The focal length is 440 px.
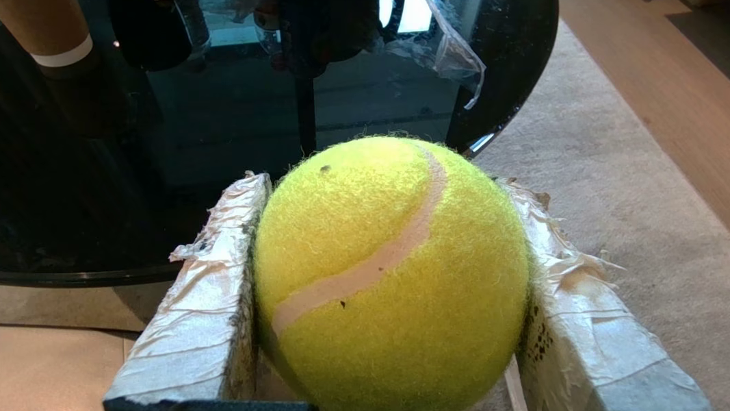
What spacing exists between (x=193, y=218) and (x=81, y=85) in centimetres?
20.2

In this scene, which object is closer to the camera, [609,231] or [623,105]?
[609,231]

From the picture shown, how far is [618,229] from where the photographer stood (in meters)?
0.890

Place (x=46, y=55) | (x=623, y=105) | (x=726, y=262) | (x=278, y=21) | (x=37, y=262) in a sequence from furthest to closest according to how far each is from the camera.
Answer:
(x=623, y=105)
(x=726, y=262)
(x=278, y=21)
(x=46, y=55)
(x=37, y=262)

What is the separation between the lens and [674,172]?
38.94 inches

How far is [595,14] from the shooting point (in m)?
1.312

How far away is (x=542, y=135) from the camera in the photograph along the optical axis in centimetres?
102.5

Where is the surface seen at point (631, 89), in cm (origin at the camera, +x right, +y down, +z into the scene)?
(67.0, -29.2, 114.1)

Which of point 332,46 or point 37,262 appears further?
point 332,46

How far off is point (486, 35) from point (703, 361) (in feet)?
2.208

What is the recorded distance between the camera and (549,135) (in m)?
1.027

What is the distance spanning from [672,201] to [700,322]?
0.268 m

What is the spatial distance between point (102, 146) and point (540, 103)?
98.5 centimetres

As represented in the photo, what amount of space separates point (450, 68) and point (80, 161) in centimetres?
35.1

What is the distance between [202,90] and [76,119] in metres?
0.115

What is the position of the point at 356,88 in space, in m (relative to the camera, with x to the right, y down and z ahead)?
(-0.009, -0.113, 0.431)

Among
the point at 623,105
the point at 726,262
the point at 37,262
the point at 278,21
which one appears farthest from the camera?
the point at 623,105

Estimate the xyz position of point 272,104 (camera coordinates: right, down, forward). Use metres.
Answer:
(-0.088, -0.095, 0.412)

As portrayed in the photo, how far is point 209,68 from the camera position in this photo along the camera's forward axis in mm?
436

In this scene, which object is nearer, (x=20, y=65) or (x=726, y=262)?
(x=20, y=65)

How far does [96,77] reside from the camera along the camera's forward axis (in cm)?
41.8

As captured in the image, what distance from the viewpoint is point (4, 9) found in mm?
365

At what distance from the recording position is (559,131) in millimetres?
1035
